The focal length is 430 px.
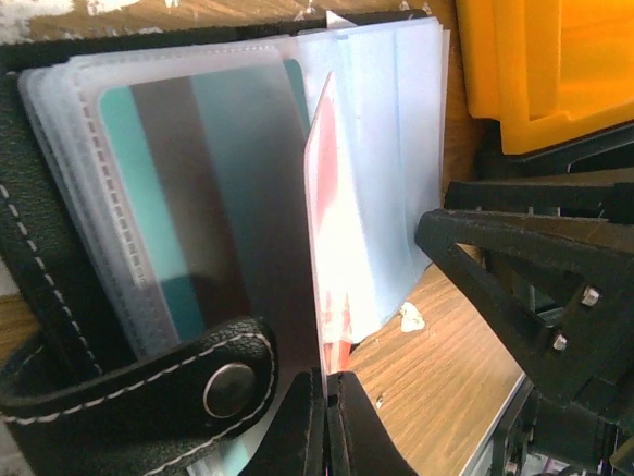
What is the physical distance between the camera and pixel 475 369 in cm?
28.5

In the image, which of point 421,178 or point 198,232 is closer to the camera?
point 198,232

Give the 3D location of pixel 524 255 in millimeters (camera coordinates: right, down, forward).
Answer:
(68, 6, 138)

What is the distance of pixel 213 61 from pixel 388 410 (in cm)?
15.6

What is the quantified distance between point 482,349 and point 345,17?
9.45 inches

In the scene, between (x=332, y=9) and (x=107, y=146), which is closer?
(x=107, y=146)

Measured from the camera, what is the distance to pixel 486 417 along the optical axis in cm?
32.2

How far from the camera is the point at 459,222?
0.504 ft

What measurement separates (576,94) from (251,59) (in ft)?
0.607

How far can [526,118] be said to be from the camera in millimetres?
186

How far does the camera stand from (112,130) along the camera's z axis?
66mm

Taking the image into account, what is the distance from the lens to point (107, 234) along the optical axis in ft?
0.226

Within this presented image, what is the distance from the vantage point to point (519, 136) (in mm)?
190

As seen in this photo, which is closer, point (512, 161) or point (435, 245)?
point (435, 245)

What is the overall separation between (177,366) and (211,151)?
0.134 ft

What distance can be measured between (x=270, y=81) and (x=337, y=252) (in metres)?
0.045

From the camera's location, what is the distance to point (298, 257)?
10.5 centimetres

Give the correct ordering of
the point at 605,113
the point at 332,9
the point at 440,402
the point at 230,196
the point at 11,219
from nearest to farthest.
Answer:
the point at 11,219, the point at 230,196, the point at 332,9, the point at 605,113, the point at 440,402

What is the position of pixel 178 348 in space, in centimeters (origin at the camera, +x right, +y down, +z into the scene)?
(-2.0, 1.6, 6.0)

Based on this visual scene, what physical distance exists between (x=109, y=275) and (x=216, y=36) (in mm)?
58

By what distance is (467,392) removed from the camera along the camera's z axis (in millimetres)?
273

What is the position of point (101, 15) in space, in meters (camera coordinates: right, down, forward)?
(-0.038, -0.039, 0.076)

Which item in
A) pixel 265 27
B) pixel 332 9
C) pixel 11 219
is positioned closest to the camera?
pixel 11 219
